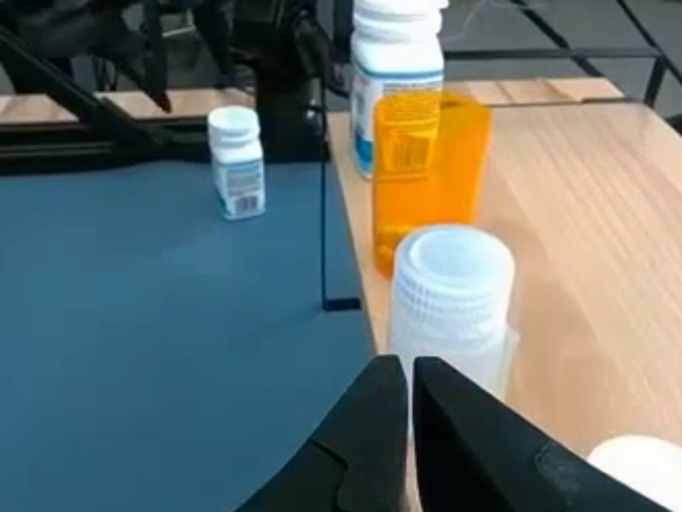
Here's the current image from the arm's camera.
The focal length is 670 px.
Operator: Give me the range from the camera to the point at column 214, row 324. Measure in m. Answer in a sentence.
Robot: Along the camera's viewing axis, the point at column 214, row 324 is 0.461 m out.
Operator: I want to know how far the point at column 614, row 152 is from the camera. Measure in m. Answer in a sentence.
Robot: From where the picture was taken, the point at column 614, row 152 is about 0.356 m away.
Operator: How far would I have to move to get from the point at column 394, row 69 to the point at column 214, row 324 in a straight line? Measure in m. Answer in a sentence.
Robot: The straight-line distance between the point at column 394, row 69 and the point at column 214, row 324 is 0.236 m.
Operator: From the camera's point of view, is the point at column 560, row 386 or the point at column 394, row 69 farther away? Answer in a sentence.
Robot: Of the pair the point at column 394, row 69 and the point at column 560, row 386, the one farther out is the point at column 394, row 69.
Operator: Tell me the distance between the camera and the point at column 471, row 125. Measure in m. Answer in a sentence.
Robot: Measured from the camera, the point at column 471, row 125 is 0.239 m away.
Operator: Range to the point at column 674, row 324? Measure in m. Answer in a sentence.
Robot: From the lens, the point at column 674, row 324 is about 0.245 m away.
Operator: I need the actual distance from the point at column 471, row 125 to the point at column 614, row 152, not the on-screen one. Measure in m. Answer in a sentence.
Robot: The estimated distance from the point at column 614, row 152 to the point at column 471, row 125 is 0.154 m.
